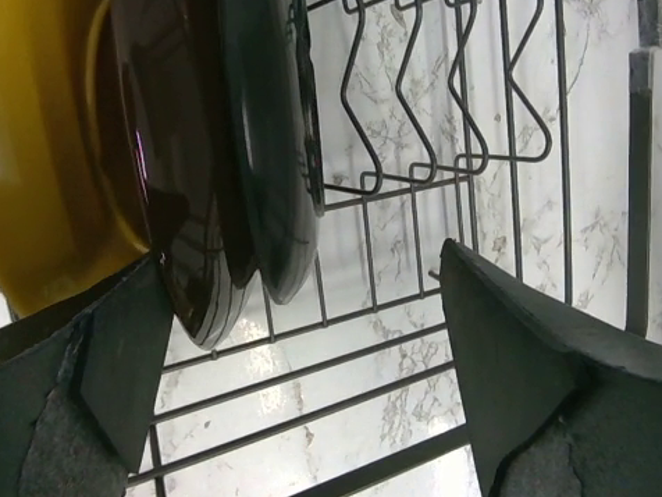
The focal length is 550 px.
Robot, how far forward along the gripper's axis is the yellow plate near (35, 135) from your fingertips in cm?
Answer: 0.9 cm.
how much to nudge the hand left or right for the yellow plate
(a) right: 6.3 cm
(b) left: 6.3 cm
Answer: b
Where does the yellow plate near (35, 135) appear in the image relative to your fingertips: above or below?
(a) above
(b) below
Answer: a
